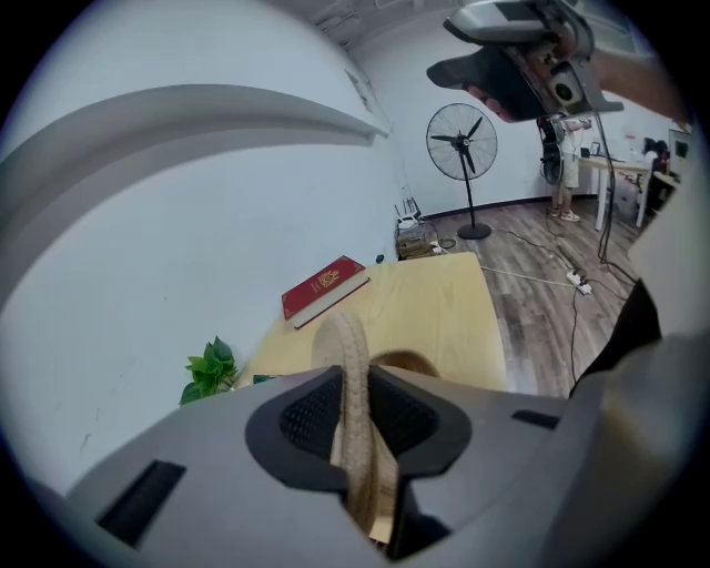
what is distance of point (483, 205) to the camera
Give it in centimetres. 209.8
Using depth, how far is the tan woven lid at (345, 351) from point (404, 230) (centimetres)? 193.8
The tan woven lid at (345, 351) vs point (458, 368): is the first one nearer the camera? Yes.
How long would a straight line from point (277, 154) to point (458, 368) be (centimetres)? 95.6
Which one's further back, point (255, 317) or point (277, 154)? point (277, 154)
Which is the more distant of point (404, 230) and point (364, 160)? point (404, 230)
